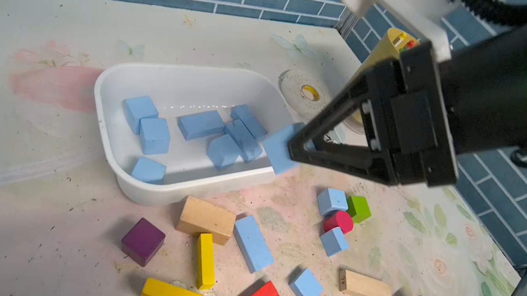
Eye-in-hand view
[request] How far apart, point to point, are the glossy purple cube at column 143, row 241 and the bare-wood brick at column 206, row 219? (in inches)
[reply] About 2.6 in
[request] How wide do my fingers need to spread to hold the glossy purple cube? (in inches)
[reply] About 1.3 in
[request] I want to know how far the bare-wood brick is from the camera. (in inches)
[reply] About 11.6 in
